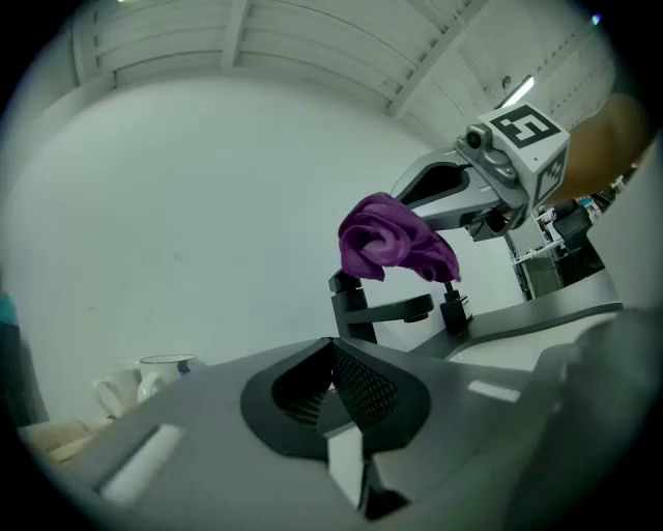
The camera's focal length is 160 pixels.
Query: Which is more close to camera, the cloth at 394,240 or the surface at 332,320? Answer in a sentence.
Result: Checking the cloth at 394,240 against the surface at 332,320, the one with less depth is the cloth at 394,240.
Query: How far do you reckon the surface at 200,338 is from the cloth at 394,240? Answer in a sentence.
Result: The direct distance between the surface at 200,338 and the cloth at 394,240 works out to 28.2 centimeters.
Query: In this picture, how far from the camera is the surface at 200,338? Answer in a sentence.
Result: The camera sees the surface at 200,338 at a depth of 17.7 centimeters.
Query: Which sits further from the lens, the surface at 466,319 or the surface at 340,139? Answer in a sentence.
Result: Looking at the surface at 340,139 and the surface at 466,319, the one further back is the surface at 340,139.
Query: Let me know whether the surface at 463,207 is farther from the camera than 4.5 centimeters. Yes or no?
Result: yes
